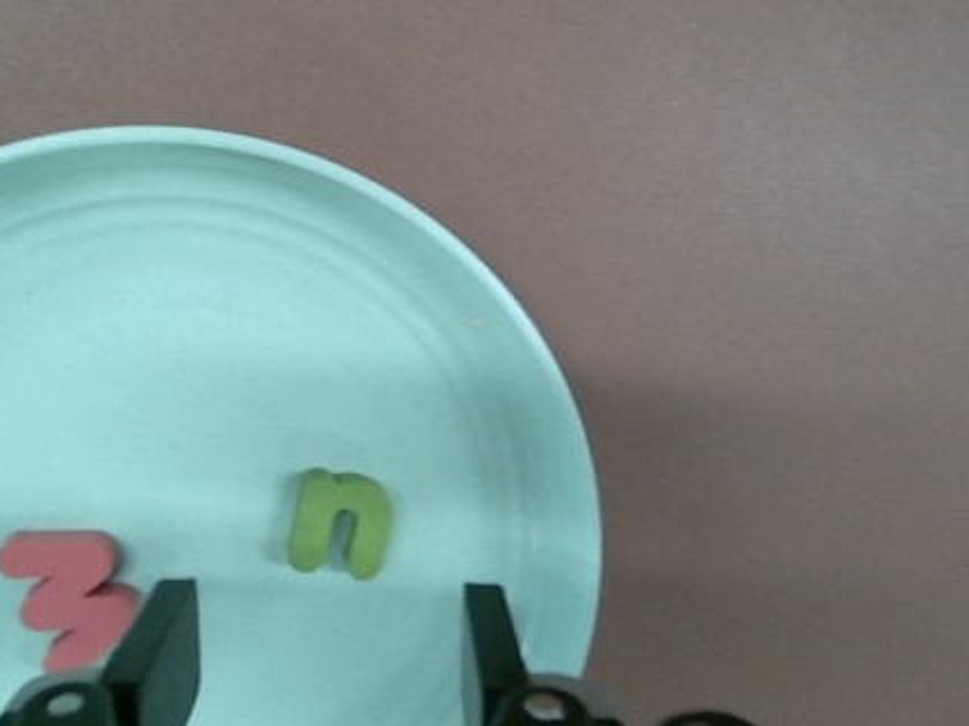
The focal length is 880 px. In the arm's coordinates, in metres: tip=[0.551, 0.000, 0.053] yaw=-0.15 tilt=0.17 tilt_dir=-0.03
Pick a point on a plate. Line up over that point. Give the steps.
Plate: pixel (117, 331)
Going straight down, the gripper lands at: (312, 543)
Error right in the picture ≈ -0.043 m
Error up in the picture ≈ 0.052 m
Picture right, in the arm's axes = (cos(yaw), sin(yaw)) = (cos(-0.15), sin(-0.15)) = (0.989, -0.149)
Picture up, in the arm's axes = (-sin(yaw), cos(yaw)) = (0.149, 0.989)
Move = error right * picture right + error up * picture up = -0.043 * (0.989, -0.149) + 0.052 * (0.149, 0.989) = (-0.035, 0.058) m
Target = tip + move = (0.551, 0.000) + (-0.035, 0.058) = (0.516, 0.058) m
Length of the move = sqrt((-0.035)^2 + 0.058^2) = 0.068 m
Lined up to begin with (within 0.02 m)? 0.068 >= 0.02, so no
